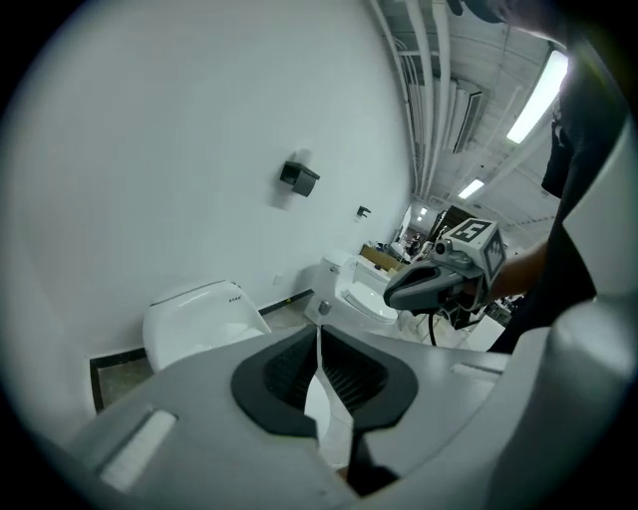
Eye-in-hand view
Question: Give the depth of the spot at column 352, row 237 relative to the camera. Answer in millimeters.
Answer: That's 1899 mm.

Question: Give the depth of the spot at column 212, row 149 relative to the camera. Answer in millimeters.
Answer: That's 418 mm.

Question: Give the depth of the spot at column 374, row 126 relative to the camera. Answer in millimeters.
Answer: That's 1087 mm.

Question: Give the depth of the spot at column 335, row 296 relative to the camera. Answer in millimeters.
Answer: That's 1134 mm.

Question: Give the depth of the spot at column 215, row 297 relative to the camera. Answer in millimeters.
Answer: That's 424 mm.

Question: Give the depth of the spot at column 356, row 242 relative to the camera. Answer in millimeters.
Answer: That's 2122 mm.

